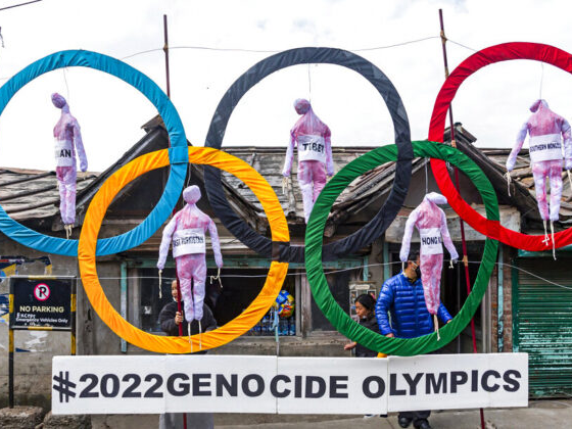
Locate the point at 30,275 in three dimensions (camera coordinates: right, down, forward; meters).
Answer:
(-3.46, 0.82, 6.91)

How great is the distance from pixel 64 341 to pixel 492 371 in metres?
5.68

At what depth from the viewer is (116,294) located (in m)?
7.28

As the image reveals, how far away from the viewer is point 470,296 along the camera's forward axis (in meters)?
4.97

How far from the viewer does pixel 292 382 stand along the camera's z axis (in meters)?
4.97

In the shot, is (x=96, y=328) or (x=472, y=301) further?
(x=96, y=328)

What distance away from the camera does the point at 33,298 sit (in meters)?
6.26

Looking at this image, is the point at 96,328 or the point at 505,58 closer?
the point at 505,58

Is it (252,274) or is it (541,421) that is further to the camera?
(252,274)

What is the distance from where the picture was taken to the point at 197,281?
4959 millimetres

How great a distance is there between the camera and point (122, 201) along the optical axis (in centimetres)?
716

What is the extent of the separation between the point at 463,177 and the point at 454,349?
3195mm

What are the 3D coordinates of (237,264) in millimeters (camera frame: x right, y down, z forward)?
(-700, 718, 7283)

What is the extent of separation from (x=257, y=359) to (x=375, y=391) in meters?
1.21

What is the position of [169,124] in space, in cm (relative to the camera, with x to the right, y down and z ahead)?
(-115, -89, 497)

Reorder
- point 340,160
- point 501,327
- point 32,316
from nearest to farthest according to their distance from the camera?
point 32,316
point 501,327
point 340,160

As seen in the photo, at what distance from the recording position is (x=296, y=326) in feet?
24.3

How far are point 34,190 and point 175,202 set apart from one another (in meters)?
4.19

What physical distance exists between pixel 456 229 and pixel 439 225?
2.32 meters

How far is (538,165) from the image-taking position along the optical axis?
15.8ft

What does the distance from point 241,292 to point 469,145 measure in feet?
15.1

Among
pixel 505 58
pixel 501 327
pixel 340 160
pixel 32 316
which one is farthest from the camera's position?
pixel 340 160

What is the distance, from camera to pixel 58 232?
279 inches
